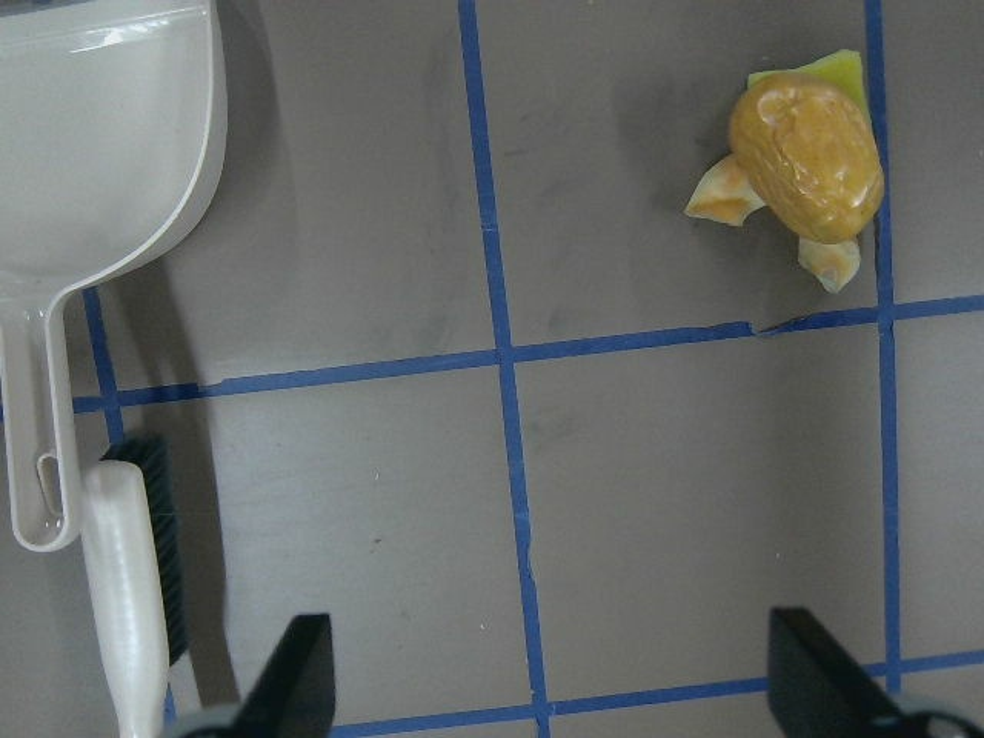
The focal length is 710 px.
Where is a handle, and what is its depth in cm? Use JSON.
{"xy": [39, 423], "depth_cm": 36.2}
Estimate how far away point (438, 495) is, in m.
0.445
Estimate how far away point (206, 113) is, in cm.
37.2
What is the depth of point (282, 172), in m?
0.421
